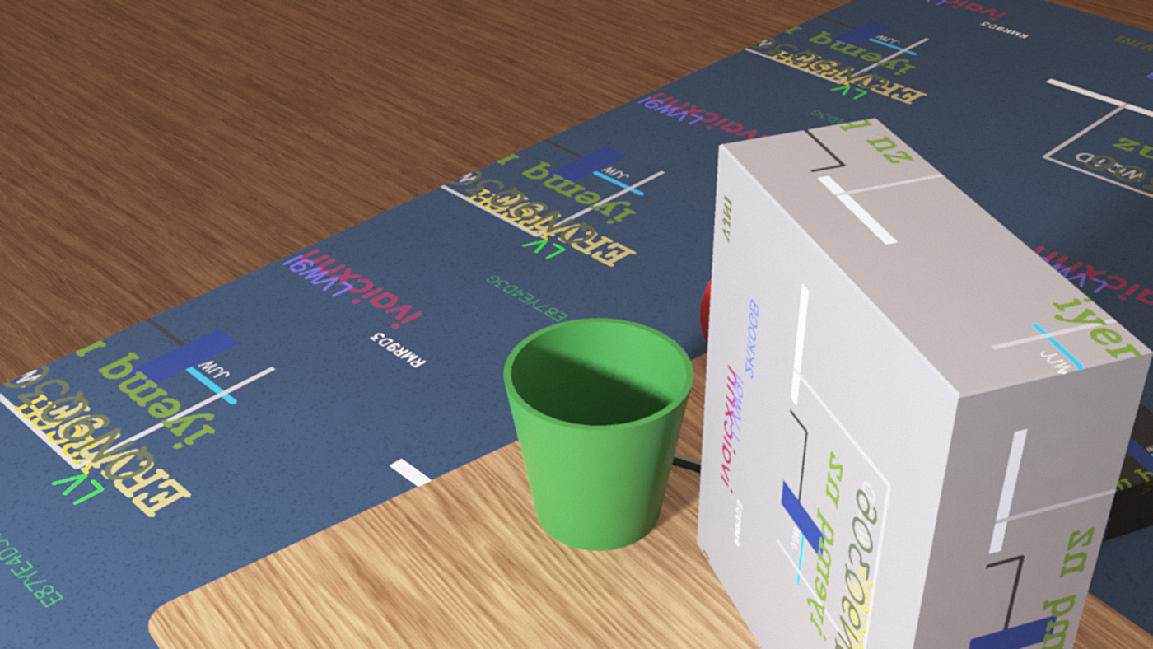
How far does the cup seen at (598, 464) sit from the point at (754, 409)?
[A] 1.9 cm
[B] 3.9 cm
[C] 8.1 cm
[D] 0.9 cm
C
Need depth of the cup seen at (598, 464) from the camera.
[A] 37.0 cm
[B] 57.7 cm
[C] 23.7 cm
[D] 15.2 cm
B
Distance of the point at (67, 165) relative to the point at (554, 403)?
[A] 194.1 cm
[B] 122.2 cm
A
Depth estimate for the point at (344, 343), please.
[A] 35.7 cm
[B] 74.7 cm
B
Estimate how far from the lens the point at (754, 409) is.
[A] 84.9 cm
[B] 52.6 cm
B
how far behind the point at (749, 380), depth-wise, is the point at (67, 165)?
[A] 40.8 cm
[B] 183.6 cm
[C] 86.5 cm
B
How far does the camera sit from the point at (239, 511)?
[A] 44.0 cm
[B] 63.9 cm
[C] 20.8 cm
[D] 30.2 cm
B
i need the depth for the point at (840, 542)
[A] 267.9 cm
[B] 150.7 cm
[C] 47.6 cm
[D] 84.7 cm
C
